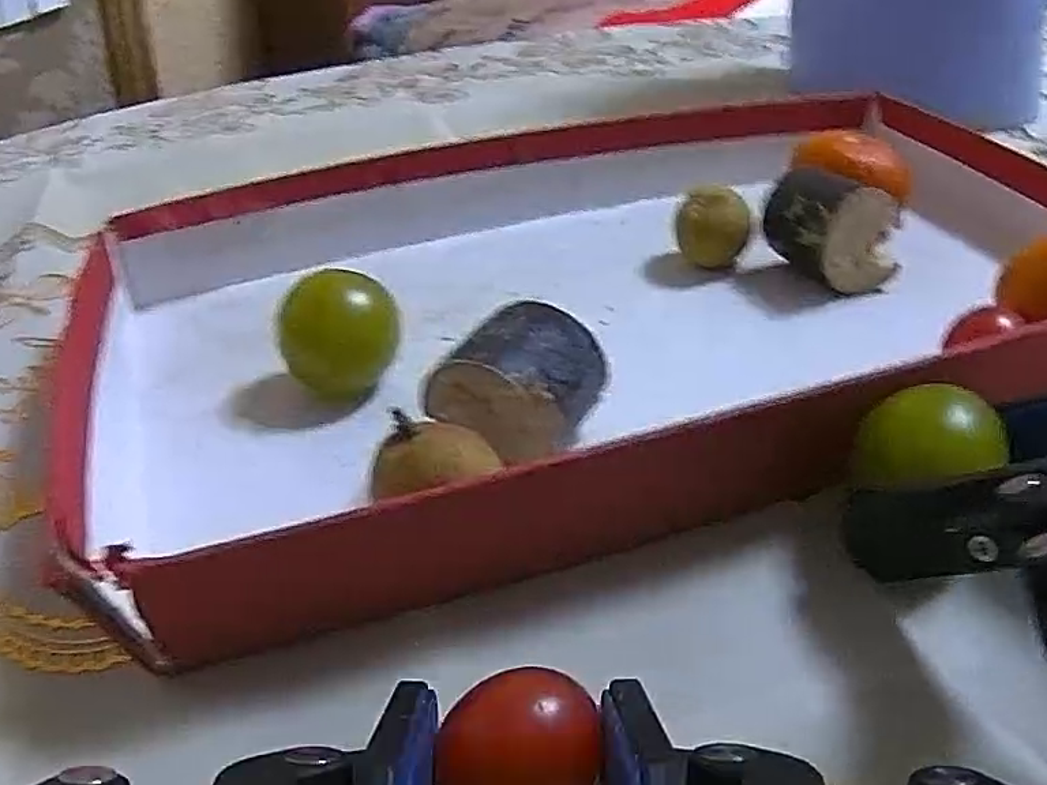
Checking the red fruit seen at (522, 739) against the red-edged tray, the farther from the camera turns out to be the red-edged tray.
To fit around the green fruit seen at (340, 315), the fingers should spread 3.4 cm.
From the lens, the green fruit seen at (340, 315) is about 26.5 cm away.
